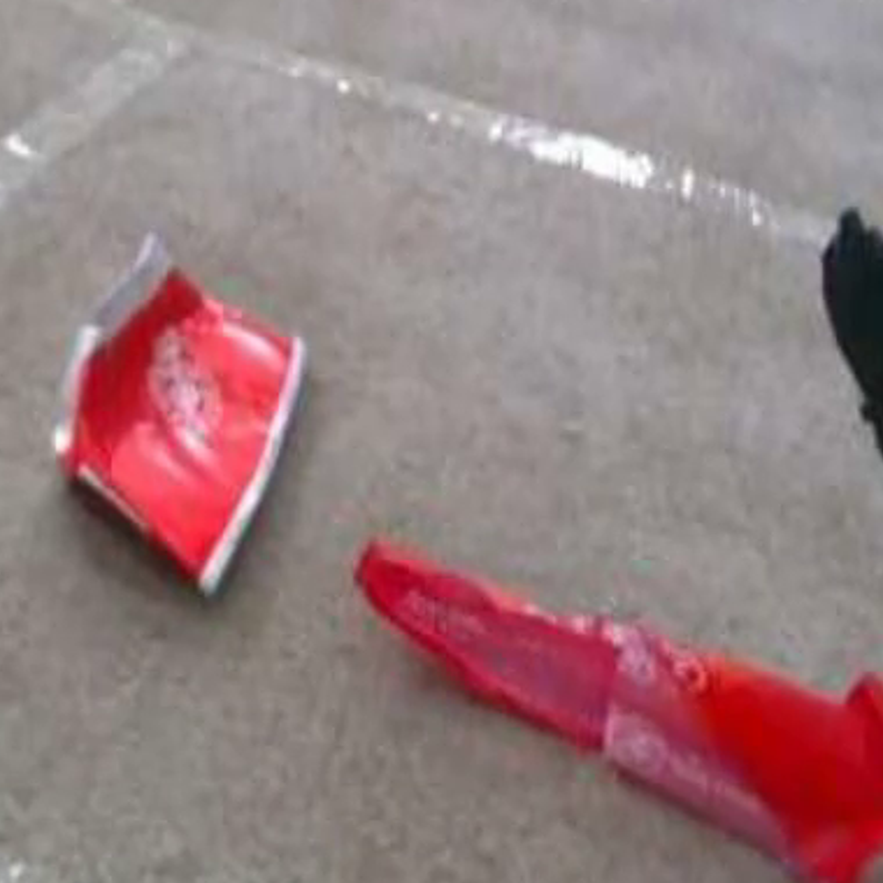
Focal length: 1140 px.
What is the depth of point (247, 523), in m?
0.500
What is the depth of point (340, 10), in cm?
100.5
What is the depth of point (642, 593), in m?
0.518
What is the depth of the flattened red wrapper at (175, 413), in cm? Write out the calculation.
True size ≈ 10.1 cm
Opposite edges: (78, 344), (271, 481)
Size in pixels = √((271 - 78)² + (481 - 344)²) = 237 px
Distance from the camera = focal length · true size / size in pixels = 1140 · 10.1 / 237 = 48.6 cm
